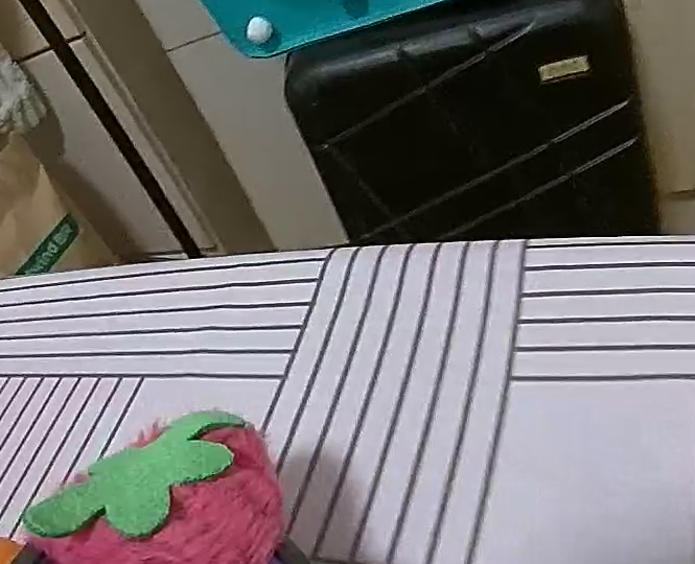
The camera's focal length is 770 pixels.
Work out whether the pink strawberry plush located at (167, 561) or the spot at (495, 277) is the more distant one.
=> When the pink strawberry plush located at (167, 561) and the spot at (495, 277) are compared by camera distance, the farther is the spot at (495, 277).
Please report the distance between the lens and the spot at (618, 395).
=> In camera coordinates, the spot at (618, 395) has a depth of 0.184 meters.
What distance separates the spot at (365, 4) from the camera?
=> In camera coordinates, the spot at (365, 4) has a depth of 0.714 meters.
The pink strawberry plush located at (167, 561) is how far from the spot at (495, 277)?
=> Measured in 3D, the distance from the spot at (495, 277) to the pink strawberry plush located at (167, 561) is 0.137 meters.
